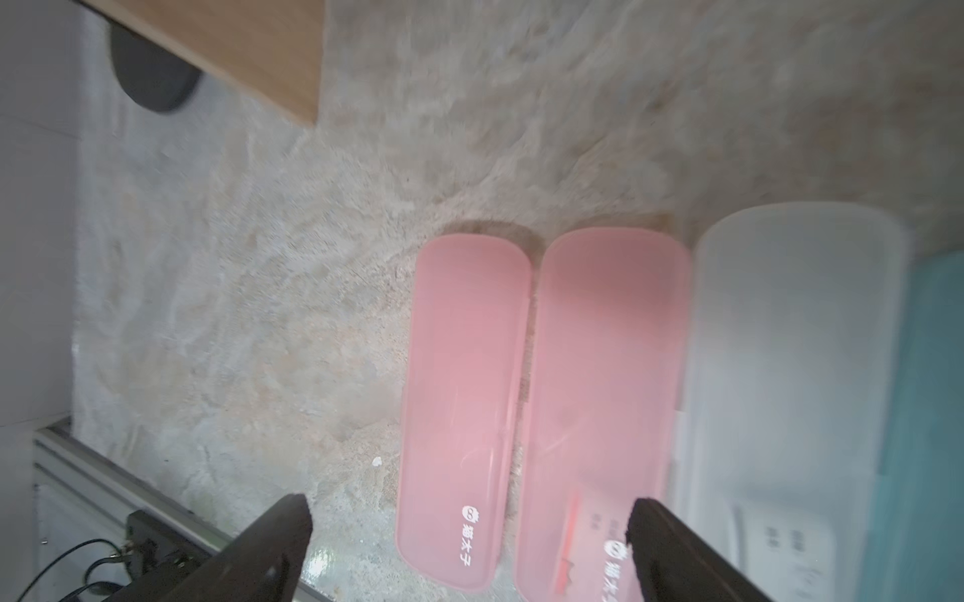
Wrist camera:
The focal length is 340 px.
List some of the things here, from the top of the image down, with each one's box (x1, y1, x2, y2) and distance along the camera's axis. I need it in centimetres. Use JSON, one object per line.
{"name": "black plastic object", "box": [109, 21, 202, 113], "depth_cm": 29.9}
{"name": "clear plastic case", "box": [672, 202, 910, 602], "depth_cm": 16.7}
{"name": "pink plastic case", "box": [515, 228, 691, 602], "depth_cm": 19.4}
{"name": "pink plastic case", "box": [396, 234, 531, 591], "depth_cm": 22.5}

